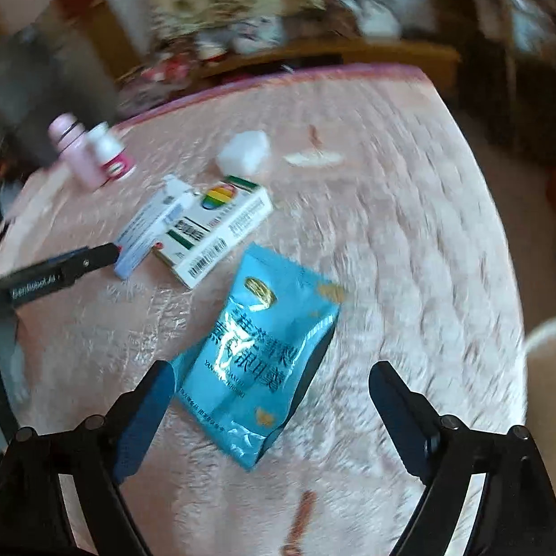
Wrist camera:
Q1. Depth reading at the green-and-white box at pixel 231,210? Report lengths in meters. Round it.
A1. About 0.22 metres.

Q2. Find the distance between the green-and-white box at pixel 231,210 and the blue snack packet at pixel 243,380. Report lengths in meters. Round it.
A2. About 0.13 metres.

Q3. What width must the gripper clear to close on the blue snack packet at pixel 243,380? Report lengths in meters. Round it.
A3. About 0.06 metres.

Q4. camera to the blue snack packet at pixel 243,380 distance pls
Report lengths in meters. Round it.
A4. About 0.15 metres.

Q5. what is distance of the pink bottle at pixel 68,135 to the camera
Report lengths in meters. Round it.
A5. About 0.33 metres.

